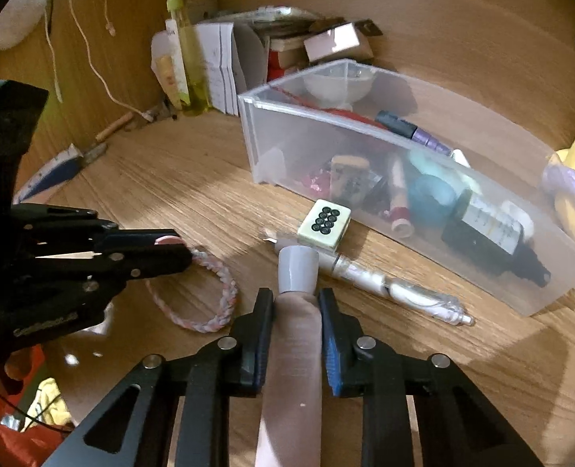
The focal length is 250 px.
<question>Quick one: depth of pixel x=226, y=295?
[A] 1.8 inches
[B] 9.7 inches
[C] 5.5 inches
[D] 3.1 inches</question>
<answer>C</answer>
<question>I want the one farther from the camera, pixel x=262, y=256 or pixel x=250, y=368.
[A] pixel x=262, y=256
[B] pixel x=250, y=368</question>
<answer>A</answer>
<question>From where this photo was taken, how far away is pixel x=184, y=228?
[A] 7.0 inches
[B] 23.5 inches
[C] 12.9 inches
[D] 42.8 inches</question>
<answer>A</answer>
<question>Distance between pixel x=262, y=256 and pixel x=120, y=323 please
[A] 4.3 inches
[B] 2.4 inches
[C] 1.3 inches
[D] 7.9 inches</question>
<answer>A</answer>
